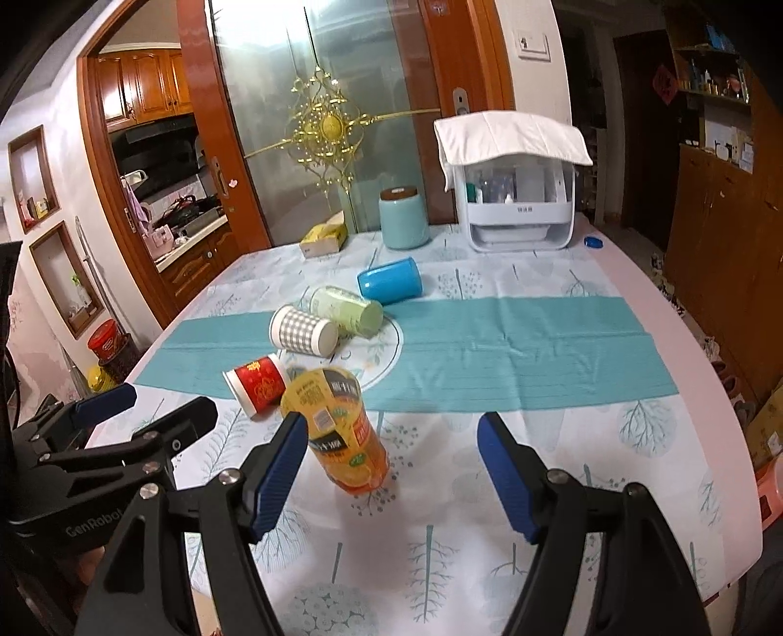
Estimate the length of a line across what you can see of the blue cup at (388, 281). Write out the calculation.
Physical size: about 6.6 cm
Edges: (384, 265), (395, 302)
Apparent size = sqrt((395 - 384)^2 + (302 - 265)^2) = 39 px
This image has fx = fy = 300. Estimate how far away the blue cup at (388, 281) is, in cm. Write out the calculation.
Depth = focal length * physical size / apparent size = 300 * 6.6 / 39 = 50.8 cm
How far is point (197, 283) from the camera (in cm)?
148.6
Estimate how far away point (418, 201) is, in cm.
62.7
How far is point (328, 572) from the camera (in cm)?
20.9
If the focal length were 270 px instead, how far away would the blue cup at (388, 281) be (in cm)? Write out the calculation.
Depth = focal length * physical size / apparent size = 270 * 6.6 / 39 = 45.7 cm
